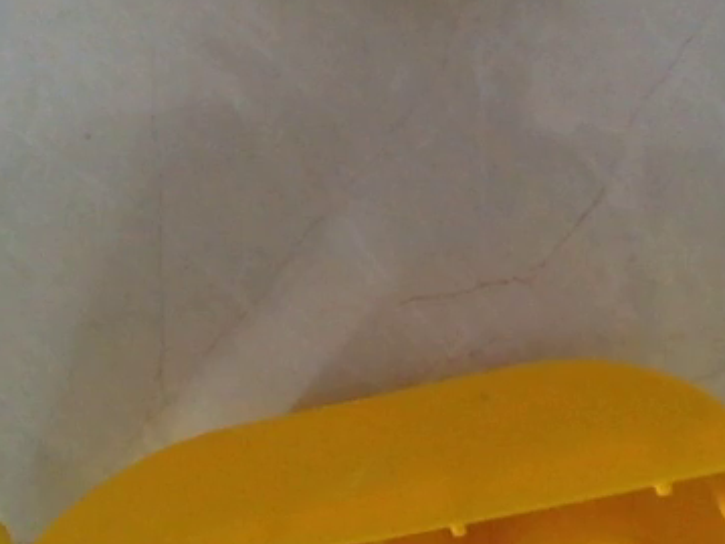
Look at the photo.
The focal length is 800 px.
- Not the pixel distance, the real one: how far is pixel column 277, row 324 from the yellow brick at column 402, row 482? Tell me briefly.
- 2.1 cm
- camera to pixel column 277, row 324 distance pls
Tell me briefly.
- Depth: 8.1 cm.
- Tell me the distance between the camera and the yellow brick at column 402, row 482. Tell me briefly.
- 7.0 cm.
